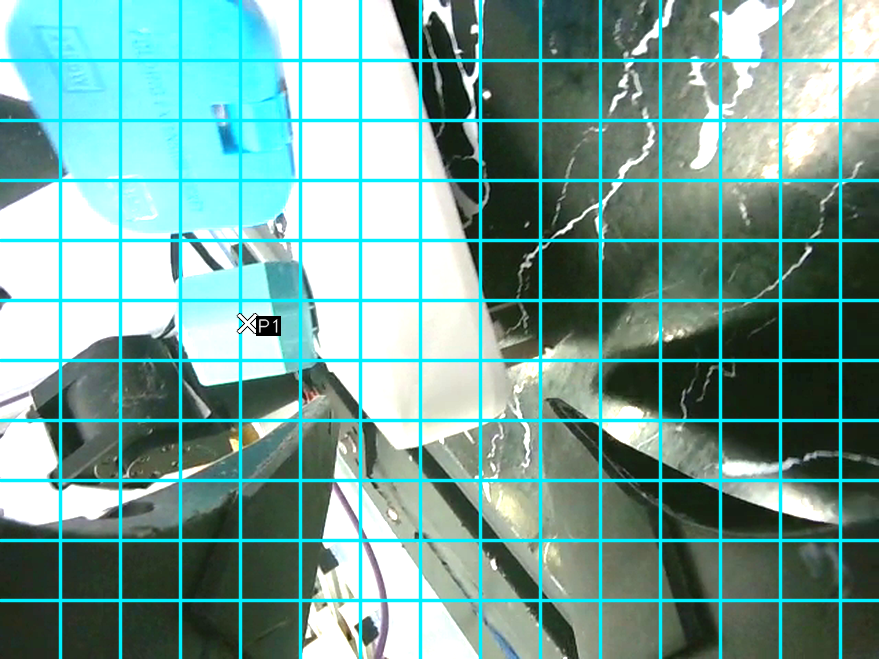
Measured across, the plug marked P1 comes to 4.5 centimeters.
